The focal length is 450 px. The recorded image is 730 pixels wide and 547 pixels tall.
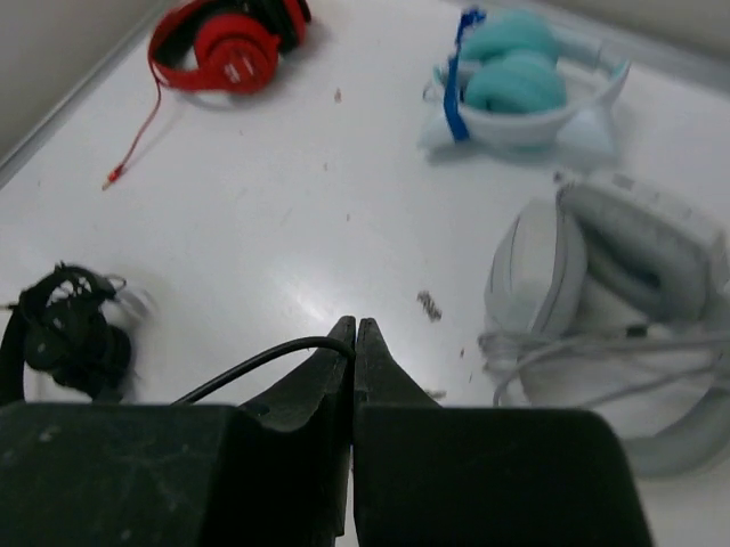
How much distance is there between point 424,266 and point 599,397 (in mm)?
175

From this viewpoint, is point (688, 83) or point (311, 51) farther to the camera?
point (311, 51)

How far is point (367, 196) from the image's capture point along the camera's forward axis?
445 mm

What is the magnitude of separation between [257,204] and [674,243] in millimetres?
370

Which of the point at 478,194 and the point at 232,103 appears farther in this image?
the point at 232,103

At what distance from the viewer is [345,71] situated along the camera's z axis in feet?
1.673

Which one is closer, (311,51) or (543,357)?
(543,357)

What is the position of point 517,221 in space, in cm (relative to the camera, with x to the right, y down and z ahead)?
(10.6, -3.6, 33.2)

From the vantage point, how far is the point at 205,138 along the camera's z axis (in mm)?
520

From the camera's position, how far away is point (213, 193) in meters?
0.489

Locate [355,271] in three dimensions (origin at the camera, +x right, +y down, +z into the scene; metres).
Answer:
(-0.018, 0.001, 0.419)

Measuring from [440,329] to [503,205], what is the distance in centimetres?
12.9

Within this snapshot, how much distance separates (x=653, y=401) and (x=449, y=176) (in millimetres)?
254

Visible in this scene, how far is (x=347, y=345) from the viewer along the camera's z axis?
0.113m

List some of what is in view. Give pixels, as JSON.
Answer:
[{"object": "cable", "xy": [245, 365]}]

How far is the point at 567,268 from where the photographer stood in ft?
0.949

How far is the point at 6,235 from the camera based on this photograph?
21.12 inches

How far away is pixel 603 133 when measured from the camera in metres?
0.358
